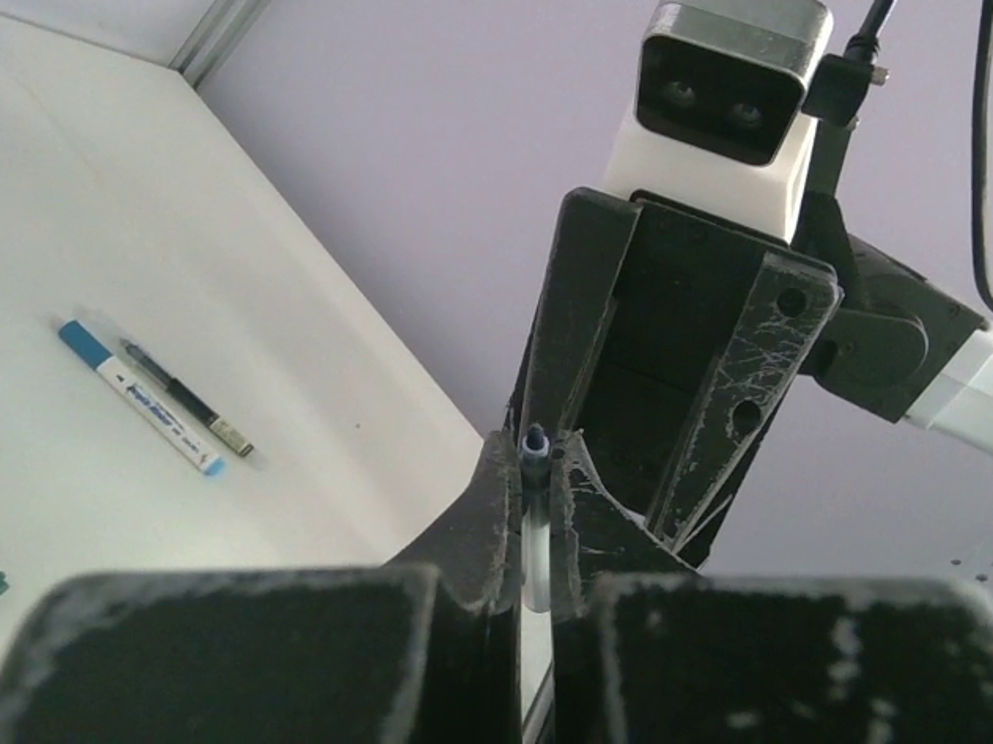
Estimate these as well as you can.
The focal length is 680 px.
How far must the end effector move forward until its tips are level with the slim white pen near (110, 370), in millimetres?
Approximately 172 millimetres.

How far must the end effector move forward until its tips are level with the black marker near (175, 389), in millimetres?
Approximately 181 millimetres.

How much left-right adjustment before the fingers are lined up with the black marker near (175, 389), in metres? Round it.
Left by 0.23 metres.

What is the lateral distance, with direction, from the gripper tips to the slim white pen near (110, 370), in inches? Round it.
Left by 10 inches.

